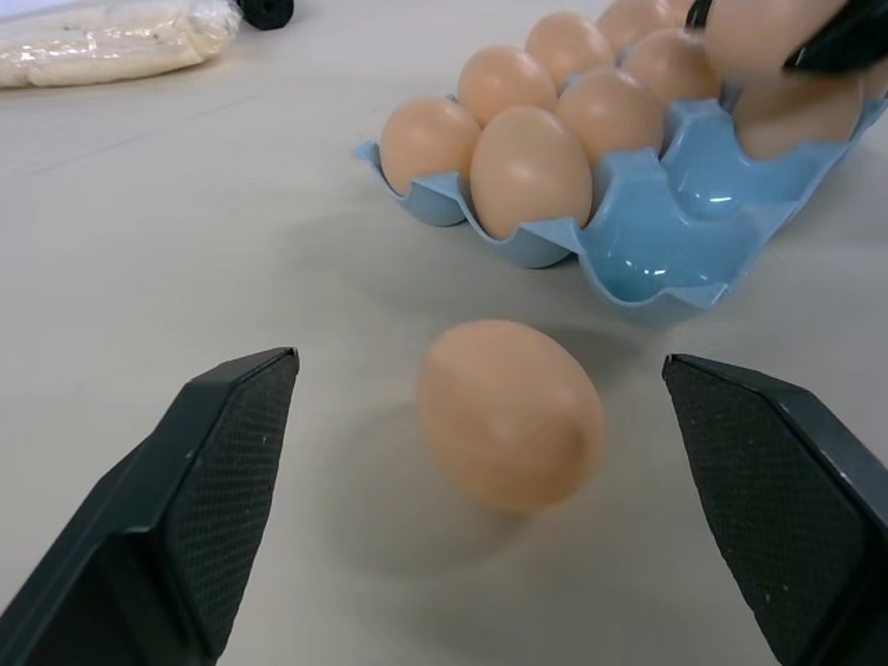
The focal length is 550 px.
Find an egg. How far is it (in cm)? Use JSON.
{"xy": [509, 408], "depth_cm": 11.0}
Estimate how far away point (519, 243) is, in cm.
17.7
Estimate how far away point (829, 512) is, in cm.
6.1
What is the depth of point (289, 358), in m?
0.101
